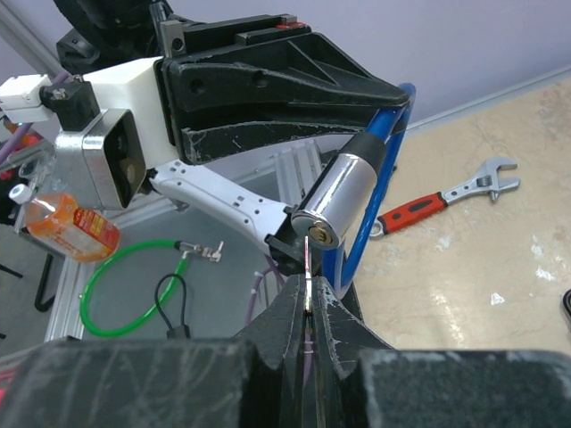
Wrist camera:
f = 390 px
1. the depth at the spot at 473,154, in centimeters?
62.5 cm
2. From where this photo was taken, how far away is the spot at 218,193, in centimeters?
52.6 cm
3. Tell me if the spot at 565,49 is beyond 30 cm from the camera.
yes
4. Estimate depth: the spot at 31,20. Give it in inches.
21.2 in
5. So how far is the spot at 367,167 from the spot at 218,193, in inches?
14.6 in
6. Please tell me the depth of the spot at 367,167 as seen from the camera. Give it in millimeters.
178 mm
